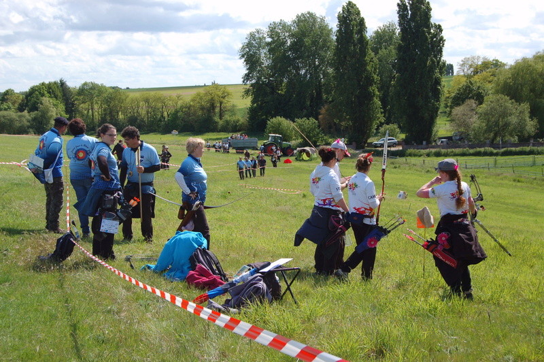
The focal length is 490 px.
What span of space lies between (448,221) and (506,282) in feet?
5.34

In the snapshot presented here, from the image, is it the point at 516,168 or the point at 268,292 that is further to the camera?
the point at 516,168

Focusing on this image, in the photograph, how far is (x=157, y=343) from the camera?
166 inches

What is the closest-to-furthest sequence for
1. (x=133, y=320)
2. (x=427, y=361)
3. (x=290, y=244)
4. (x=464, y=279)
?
1. (x=427, y=361)
2. (x=133, y=320)
3. (x=464, y=279)
4. (x=290, y=244)

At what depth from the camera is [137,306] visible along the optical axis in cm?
515

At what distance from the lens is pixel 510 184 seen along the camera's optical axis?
116 feet

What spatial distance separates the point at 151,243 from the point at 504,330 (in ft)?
19.6

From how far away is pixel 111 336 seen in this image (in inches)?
174

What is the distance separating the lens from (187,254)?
6.61 m

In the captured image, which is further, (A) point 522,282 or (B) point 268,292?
(A) point 522,282

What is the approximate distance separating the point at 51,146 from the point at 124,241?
2118mm

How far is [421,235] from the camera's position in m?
12.3

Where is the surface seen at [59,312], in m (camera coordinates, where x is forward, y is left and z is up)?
(4.96, 2.17, -1.34)

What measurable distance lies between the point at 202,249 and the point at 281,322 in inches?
93.3

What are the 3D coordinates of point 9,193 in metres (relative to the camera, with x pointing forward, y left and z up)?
(14.10, 7.61, -0.37)

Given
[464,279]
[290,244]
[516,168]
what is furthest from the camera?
[516,168]

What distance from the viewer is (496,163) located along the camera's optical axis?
1800 inches

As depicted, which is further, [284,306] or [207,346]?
[284,306]

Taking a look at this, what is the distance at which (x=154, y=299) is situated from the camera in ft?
17.8

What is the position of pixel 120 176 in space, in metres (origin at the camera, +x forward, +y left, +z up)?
(9.16, 2.87, 0.08)

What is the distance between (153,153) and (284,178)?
21703 mm

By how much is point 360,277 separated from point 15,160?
27626mm

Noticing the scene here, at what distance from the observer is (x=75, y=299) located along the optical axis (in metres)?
5.36
